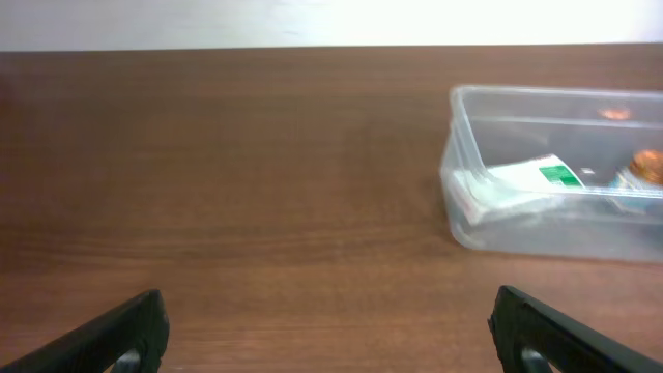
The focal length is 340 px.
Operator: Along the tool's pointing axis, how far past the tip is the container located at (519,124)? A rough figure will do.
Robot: 0.27m or so.
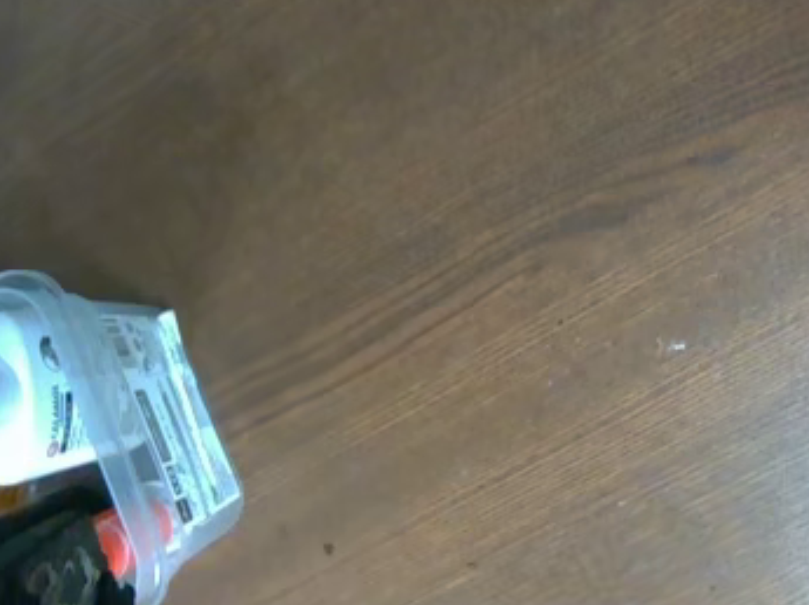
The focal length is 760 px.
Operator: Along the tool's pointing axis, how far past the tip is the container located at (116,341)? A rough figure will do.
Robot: 0.19m or so.
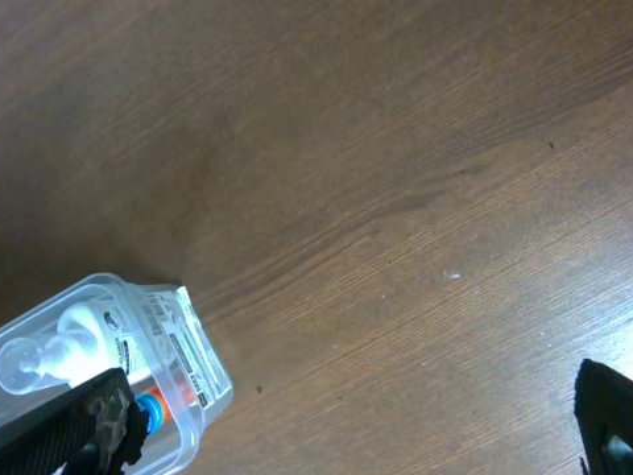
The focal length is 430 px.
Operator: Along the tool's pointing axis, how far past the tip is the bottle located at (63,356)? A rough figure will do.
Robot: 0.12m or so.
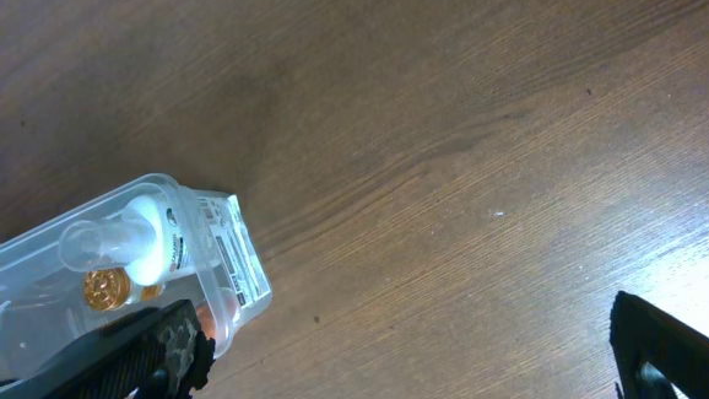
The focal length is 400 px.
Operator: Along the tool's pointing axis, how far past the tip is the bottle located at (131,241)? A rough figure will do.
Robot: 0.14m or so.
